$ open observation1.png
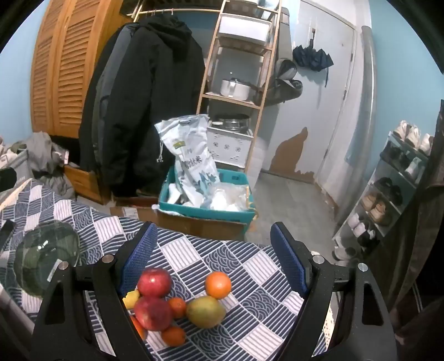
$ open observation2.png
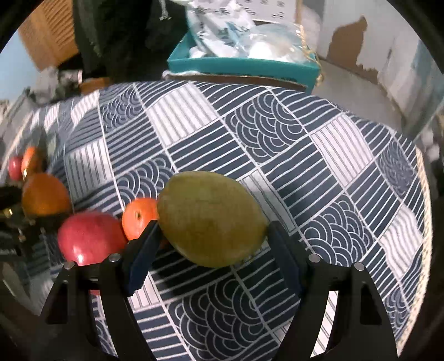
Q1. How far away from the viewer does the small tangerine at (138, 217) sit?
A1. 0.121 metres.

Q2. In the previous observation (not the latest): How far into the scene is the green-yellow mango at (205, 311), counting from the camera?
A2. 0.243 metres.

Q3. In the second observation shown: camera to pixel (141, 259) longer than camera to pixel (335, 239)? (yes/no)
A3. No.

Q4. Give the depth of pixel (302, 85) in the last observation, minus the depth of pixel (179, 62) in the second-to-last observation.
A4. -0.347 metres.

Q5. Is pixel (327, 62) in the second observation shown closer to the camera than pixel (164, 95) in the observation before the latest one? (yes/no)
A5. No.

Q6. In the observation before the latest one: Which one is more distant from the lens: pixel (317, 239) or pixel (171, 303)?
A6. Pixel (317, 239).

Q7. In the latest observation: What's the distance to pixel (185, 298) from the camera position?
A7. 0.123 metres.

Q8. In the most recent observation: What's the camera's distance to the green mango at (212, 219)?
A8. 0.096 metres.

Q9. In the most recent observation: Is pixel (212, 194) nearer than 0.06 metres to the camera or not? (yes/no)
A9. No.

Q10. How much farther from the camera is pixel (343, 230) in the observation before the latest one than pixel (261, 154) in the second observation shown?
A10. 0.778 metres.

